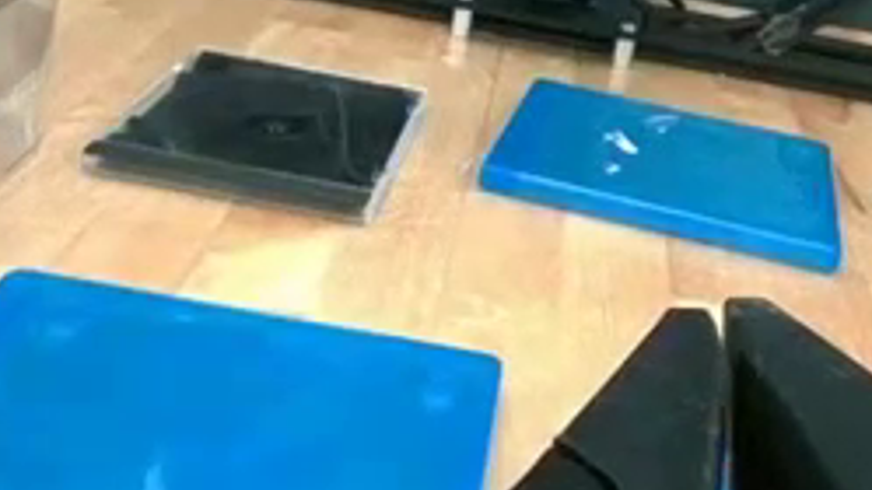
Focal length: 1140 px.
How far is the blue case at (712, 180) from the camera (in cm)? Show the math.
Actual size ≈ 17.5 cm
Opposite edges: (505, 131), (836, 210)
Apparent size = √((836 - 505)² + (210 - 131)²) = 340 px
Distance = focal length · actual size / apparent size = 1140 · 17.5 / 340 = 58.7 cm
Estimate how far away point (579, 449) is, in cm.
7.4
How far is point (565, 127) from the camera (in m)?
0.62
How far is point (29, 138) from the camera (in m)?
0.49
